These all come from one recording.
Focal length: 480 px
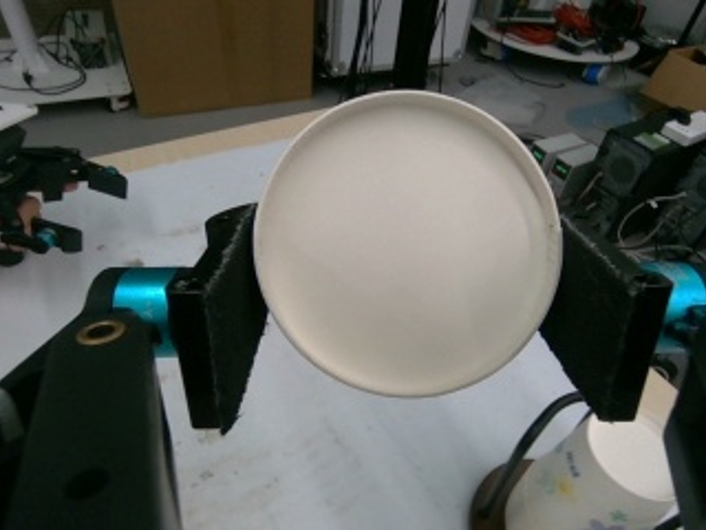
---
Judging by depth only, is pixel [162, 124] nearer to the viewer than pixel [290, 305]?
no
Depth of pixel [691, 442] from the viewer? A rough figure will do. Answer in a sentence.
As far as I can tell, pixel [691, 442] is 3 inches from the camera.
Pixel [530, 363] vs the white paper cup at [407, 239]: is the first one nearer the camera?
no
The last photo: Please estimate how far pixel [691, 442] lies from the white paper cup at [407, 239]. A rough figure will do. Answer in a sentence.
The direct distance between pixel [691, 442] and the white paper cup at [407, 239] works out to 2 inches.
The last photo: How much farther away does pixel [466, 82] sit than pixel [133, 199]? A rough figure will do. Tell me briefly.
Depth-wise, pixel [466, 82] exceeds pixel [133, 199] by 77 inches.
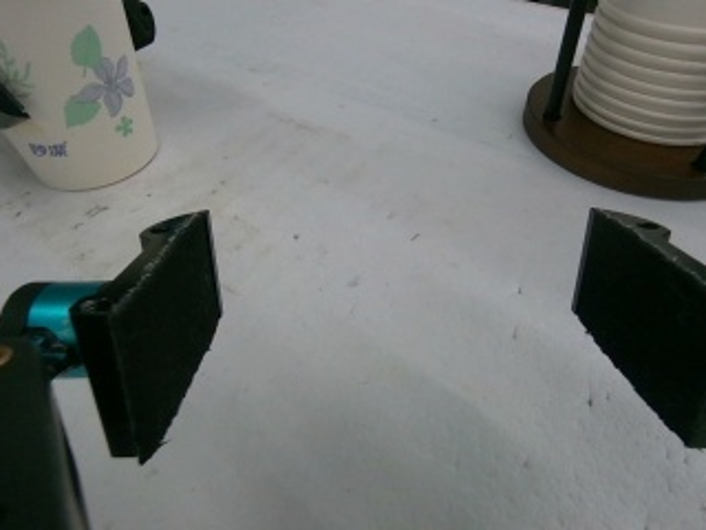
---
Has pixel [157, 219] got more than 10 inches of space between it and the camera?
no
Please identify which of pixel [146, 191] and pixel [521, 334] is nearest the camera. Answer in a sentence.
When pixel [146, 191] and pixel [521, 334] are compared by distance to the camera, the closer is pixel [521, 334].
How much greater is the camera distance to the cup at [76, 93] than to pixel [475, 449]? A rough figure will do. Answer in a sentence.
The cup at [76, 93] sits deeper in the scene than pixel [475, 449], by 2 inches.
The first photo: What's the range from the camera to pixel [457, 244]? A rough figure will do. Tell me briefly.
Pixel [457, 244] is at a depth of 4 inches.
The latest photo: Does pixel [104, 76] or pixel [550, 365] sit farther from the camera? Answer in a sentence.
Between pixel [104, 76] and pixel [550, 365], the object deeper in the scene is pixel [104, 76].
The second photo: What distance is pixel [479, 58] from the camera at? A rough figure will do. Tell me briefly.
Looking through the camera, pixel [479, 58] is about 11 inches away.
